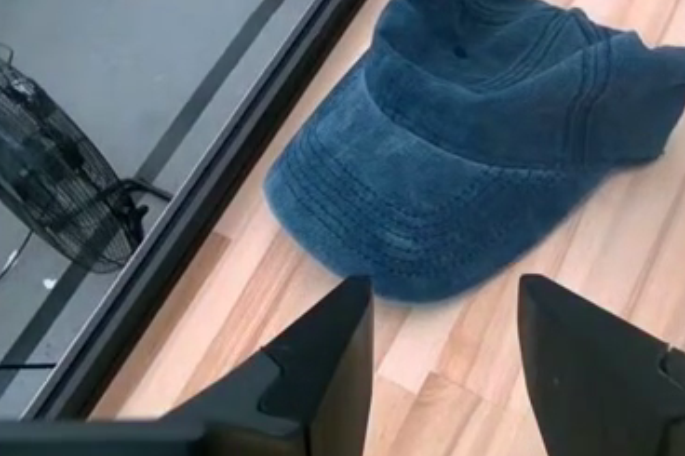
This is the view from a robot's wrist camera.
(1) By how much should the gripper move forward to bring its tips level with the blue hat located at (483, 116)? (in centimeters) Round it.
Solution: 18cm
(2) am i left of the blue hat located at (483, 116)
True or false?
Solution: True
